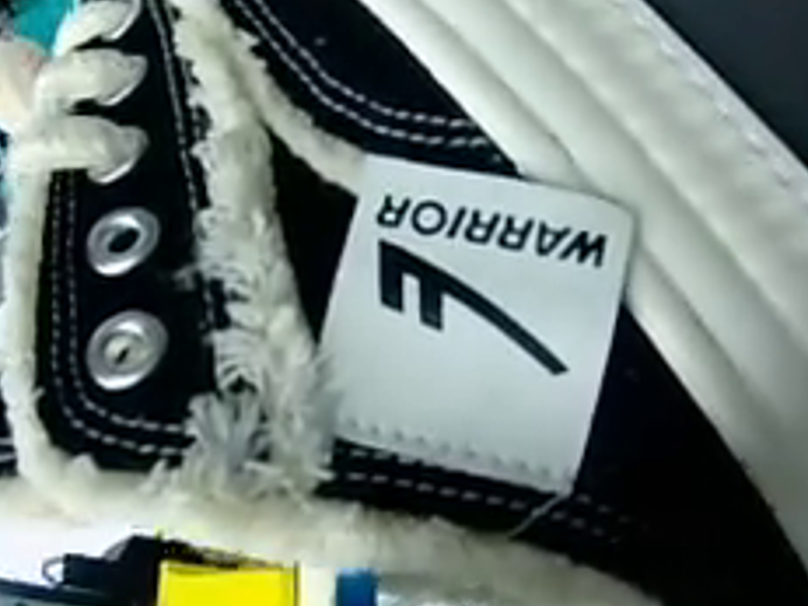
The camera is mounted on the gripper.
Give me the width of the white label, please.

3.4 cm.

